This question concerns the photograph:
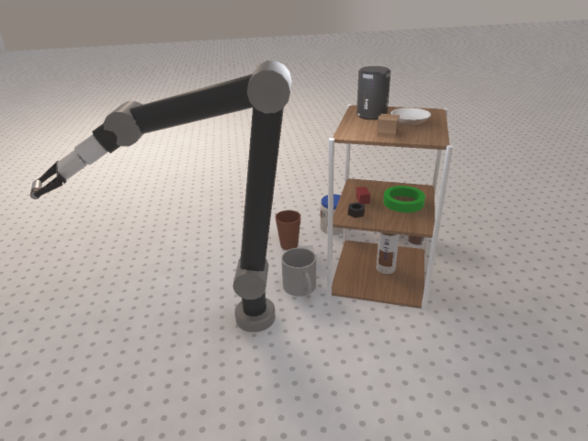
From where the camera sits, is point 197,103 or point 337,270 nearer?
point 197,103

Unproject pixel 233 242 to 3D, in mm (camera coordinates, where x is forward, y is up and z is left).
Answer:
(1387, -69, 192)

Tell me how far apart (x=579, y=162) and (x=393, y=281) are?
1.205 metres

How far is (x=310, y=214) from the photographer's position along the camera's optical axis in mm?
1522

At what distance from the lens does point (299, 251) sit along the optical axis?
118.6 cm

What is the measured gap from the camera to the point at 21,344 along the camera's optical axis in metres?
1.034

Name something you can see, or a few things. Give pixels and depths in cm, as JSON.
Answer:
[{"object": "block", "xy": [388, 126], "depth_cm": 91.4}, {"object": "nut", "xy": [356, 209], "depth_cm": 105.4}, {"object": "cup", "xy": [288, 229], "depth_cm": 128.7}]

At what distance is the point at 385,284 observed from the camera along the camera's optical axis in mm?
1172

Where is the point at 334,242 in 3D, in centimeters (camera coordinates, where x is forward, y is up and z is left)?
(136.9, -6.8, -12.9)

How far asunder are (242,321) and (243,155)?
1.115 meters

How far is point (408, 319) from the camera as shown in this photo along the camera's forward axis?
3.504 feet

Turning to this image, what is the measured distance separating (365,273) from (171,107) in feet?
2.225

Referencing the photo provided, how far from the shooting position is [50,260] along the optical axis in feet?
4.366

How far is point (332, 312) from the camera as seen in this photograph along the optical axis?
1.096 metres

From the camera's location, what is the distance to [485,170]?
1.788 meters

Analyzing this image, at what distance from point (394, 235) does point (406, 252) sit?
0.182 m

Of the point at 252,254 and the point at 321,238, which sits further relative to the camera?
the point at 321,238

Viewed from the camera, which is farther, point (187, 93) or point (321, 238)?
point (321, 238)
